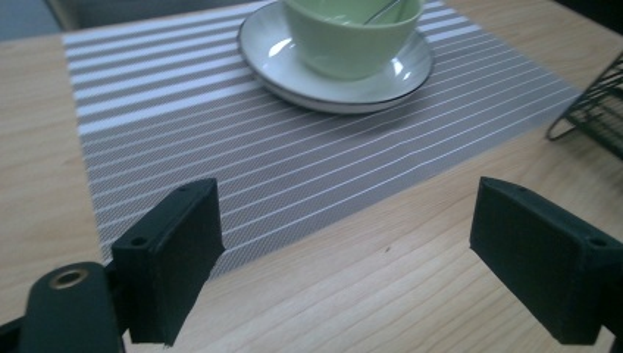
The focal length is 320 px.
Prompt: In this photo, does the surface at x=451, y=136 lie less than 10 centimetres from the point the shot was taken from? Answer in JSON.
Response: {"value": false}

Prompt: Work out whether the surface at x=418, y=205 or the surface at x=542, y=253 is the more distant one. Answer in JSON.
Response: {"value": "surface at x=418, y=205"}

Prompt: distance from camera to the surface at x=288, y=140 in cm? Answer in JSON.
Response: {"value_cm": 25.6}

